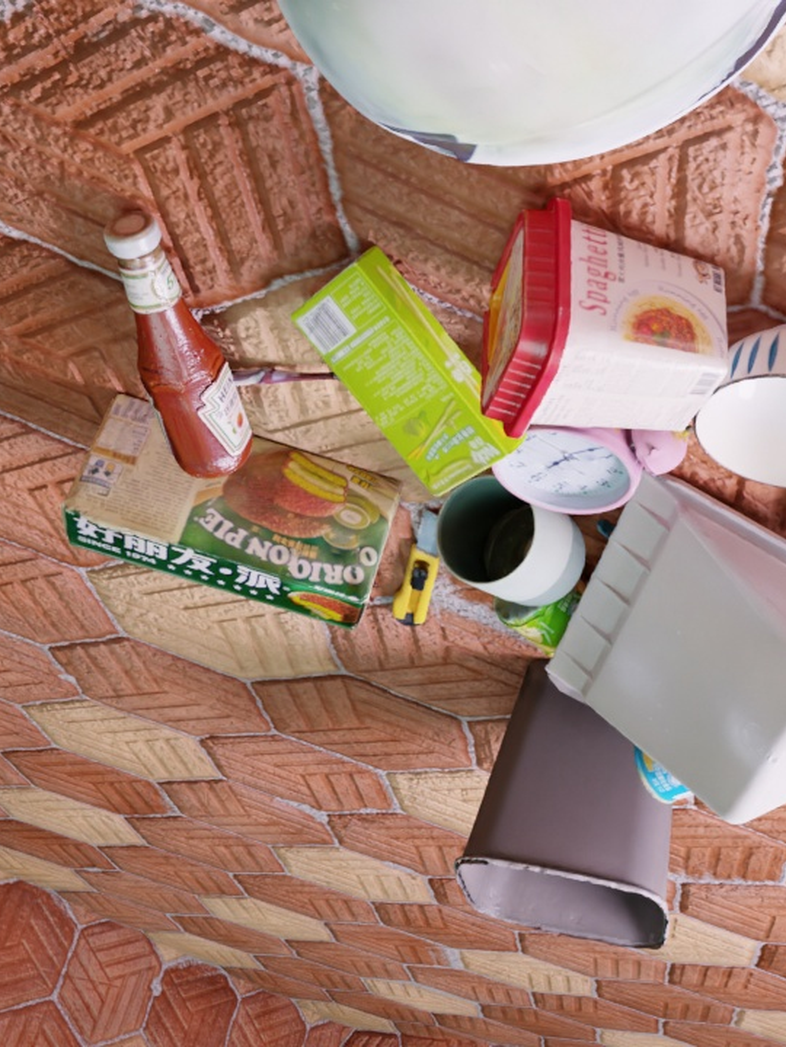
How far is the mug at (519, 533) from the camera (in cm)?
101.1
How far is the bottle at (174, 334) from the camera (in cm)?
91.6
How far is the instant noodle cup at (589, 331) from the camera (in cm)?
77.6
